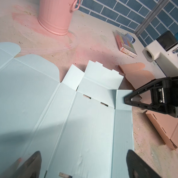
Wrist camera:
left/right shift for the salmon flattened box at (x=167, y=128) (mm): right 292
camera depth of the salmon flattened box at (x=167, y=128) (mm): 339
